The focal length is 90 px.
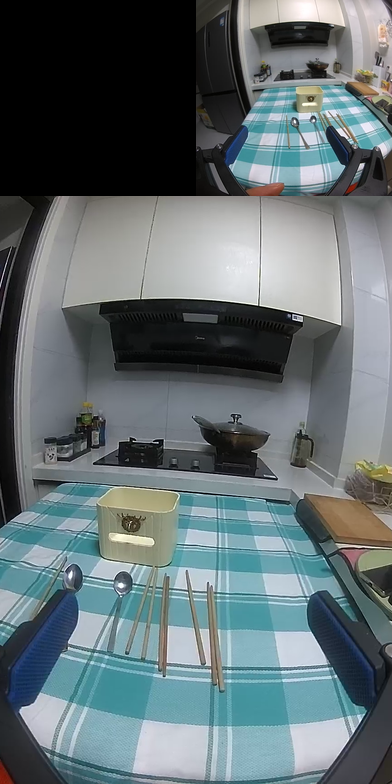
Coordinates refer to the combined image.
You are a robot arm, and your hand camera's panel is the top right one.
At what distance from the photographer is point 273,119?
52.0cm

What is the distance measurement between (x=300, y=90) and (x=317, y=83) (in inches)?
16.54

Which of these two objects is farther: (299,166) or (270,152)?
(270,152)

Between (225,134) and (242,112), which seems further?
(225,134)

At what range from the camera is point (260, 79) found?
107.3 cm

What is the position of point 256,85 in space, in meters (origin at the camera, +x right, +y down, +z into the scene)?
(-0.417, -0.143, 0.976)

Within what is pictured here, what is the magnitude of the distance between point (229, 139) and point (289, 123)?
42.7cm

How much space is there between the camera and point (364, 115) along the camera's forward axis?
1.535 feet

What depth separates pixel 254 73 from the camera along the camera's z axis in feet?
3.509

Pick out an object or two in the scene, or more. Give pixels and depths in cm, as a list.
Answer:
- checked tablecloth (272, 160): 28.5 cm

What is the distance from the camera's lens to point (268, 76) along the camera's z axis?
1.330 meters

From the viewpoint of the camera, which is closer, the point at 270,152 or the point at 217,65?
the point at 270,152

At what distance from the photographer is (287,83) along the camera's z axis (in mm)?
968

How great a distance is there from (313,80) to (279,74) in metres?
0.627

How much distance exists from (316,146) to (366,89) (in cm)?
70.7

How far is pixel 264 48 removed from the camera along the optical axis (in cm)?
130.5

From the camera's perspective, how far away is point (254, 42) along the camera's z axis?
1.019 metres

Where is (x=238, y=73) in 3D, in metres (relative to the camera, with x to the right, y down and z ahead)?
(-0.576, -0.258, 0.825)
